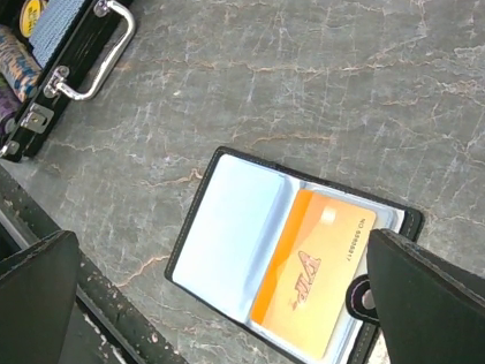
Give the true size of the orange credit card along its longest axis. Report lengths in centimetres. It comes to about 8.5 cm.
